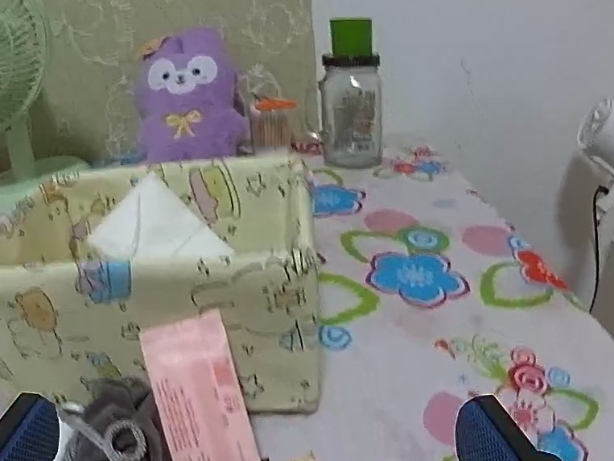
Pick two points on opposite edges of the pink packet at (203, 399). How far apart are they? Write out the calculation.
Physical size: about 3.9 cm
Edge pixels: (158, 412), (241, 389)
Size in pixels = sqrt((241 - 158)^2 + (412 - 389)^2) = 86 px
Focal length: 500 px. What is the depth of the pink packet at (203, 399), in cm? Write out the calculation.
Distance from the camera = focal length * physical size / size in pixels = 500 * 3.9 / 86 = 22.7 cm
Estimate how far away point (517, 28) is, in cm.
63.6
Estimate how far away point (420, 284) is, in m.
0.363
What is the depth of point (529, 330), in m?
0.301
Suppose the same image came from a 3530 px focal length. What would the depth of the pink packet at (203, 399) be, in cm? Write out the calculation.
Distance from the camera = focal length * physical size / size in pixels = 3530 * 3.9 / 86 = 160.1 cm
